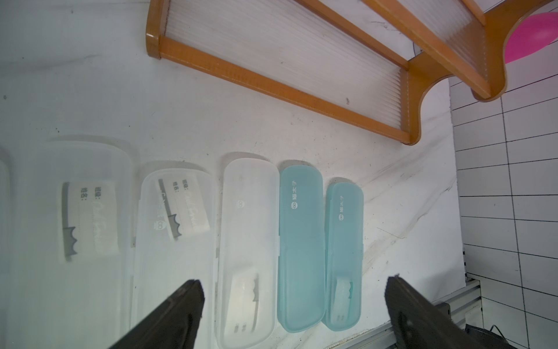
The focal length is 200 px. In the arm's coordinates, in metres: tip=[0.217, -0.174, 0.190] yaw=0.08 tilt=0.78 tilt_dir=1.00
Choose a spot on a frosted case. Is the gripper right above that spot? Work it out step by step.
Frosted case: at (247, 288)
Going straight down, the gripper lands at: (215, 235)
Offset right in the image ≈ 0.043 m
Offset up in the image ≈ -0.068 m
Image right, in the arm's axes = (cos(yaw), sin(yaw)) = (cos(0.08), sin(0.08)) = (0.997, 0.080)
Image up, in the arm's axes = (-sin(yaw), cos(yaw)) = (-0.080, 0.997)
Move = offset right × image right + offset up × image up = 0.043 × (0.997, 0.080) + (-0.068) × (-0.080, 0.997) = (0.048, -0.064) m
New position = tip + move = (0.217, -0.174) + (0.048, -0.064) = (0.265, -0.238) m
Distance to move = √(0.048² + (-0.064)²) = 0.080 m
Lined up (within 0.02 m)? 0.080 ≥ 0.02, so no
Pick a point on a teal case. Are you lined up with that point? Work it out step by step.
Teal case: at (301, 292)
Going straight down, the gripper lands at: (215, 235)
Offset right in the image ≈ 0.118 m
Offset up in the image ≈ -0.082 m
Image right, in the arm's axes = (cos(yaw), sin(yaw)) = (cos(0.08), sin(0.08)) = (0.997, 0.080)
Image up, in the arm's axes = (-sin(yaw), cos(yaw)) = (-0.080, 0.997)
Move = offset right × image right + offset up × image up = 0.118 × (0.997, 0.080) + (-0.082) × (-0.080, 0.997) = (0.124, -0.072) m
New position = tip + move = (0.217, -0.174) + (0.124, -0.072) = (0.341, -0.246) m
Distance to move = √(0.124² + (-0.072)²) = 0.143 m
Lined up (within 0.02 m)? 0.143 ≥ 0.02, so no
